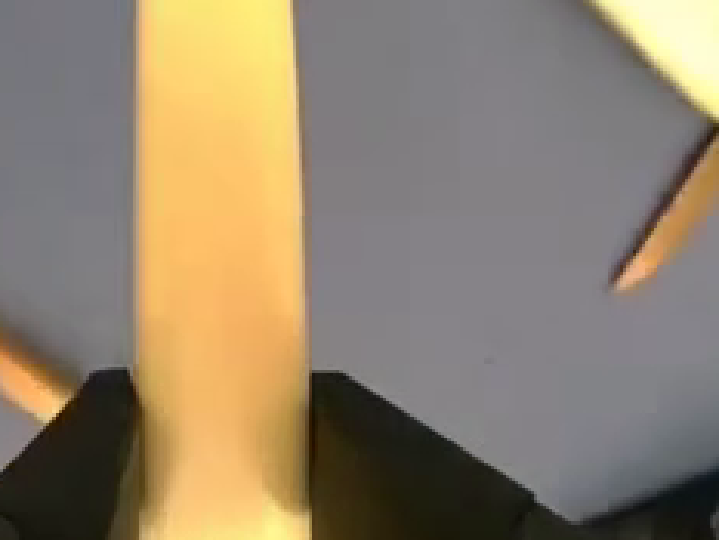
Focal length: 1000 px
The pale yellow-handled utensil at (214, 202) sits 0.100 m from the camera.
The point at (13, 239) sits 0.188 m from the camera.
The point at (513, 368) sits 0.275 m from the camera.
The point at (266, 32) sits 0.103 m from the camera.
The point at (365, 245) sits 0.231 m from the camera.
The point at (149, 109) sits 0.100 m from the camera.
